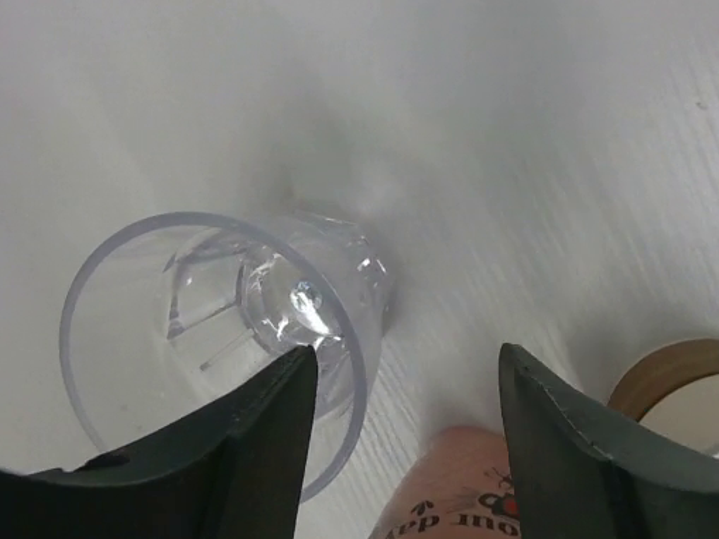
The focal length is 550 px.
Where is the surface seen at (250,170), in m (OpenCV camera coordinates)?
(-0.042, -0.039, 0.220)

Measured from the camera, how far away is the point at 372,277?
218mm

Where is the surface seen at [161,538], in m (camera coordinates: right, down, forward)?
(-0.022, 0.029, 0.061)

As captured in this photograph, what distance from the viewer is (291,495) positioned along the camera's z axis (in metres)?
0.119

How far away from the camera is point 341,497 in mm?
242

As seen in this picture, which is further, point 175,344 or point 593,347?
point 175,344

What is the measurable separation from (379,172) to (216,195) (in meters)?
0.067

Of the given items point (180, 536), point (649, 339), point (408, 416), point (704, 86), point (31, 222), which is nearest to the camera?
point (180, 536)

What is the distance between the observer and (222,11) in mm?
210

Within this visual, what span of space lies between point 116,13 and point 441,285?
0.530 feet

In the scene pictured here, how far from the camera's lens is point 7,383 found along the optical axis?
270 millimetres

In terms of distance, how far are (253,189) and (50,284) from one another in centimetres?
10.7

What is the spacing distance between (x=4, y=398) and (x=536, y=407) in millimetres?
267

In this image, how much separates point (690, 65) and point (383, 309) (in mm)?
138

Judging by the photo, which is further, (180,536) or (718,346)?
(718,346)

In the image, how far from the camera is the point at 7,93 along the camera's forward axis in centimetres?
23.7

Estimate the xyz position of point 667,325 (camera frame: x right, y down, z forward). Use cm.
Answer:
(11.5, 2.1, 19.6)

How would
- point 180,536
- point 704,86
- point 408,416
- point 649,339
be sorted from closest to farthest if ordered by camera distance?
point 180,536 → point 704,86 → point 649,339 → point 408,416

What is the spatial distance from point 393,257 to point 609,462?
15.0cm

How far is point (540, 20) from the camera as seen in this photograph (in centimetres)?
18.5

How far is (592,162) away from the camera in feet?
0.625

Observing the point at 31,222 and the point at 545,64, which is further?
the point at 31,222

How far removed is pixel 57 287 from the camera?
253 millimetres
